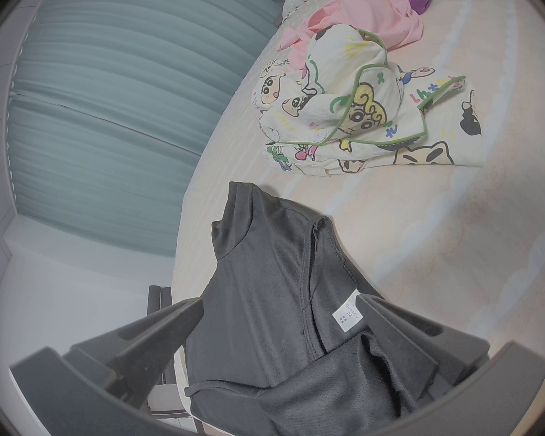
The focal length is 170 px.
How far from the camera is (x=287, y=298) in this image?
0.173m

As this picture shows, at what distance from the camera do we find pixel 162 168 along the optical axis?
144.3 cm

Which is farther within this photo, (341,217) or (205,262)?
(205,262)

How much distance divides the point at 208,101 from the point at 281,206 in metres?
1.458

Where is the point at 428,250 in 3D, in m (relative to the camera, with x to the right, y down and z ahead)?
(0.108, 0.023, 0.089)

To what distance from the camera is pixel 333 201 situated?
0.167m

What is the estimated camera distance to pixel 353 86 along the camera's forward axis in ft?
0.282

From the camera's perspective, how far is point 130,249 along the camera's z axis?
1901 mm

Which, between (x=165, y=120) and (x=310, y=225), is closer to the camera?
(x=310, y=225)

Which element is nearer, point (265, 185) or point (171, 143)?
point (265, 185)

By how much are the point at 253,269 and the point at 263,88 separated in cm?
26.7

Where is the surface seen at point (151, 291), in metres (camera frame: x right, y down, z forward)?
(-1.528, 0.919, 1.734)

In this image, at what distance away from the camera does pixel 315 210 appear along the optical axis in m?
0.183

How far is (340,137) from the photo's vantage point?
0.129 metres

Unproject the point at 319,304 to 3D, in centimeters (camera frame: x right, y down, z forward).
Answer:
(4.2, 7.9, 14.0)

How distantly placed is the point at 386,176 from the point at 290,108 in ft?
0.370

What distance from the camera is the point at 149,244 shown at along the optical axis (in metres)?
1.985

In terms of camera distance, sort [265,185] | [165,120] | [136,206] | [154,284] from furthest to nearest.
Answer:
1. [154,284]
2. [136,206]
3. [165,120]
4. [265,185]

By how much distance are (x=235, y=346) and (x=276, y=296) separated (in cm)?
13.2

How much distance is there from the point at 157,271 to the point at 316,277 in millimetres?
2597

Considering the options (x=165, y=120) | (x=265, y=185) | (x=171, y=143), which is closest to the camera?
(x=265, y=185)

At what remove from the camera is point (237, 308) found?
24.4 centimetres

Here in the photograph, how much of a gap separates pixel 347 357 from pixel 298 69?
0.338 meters
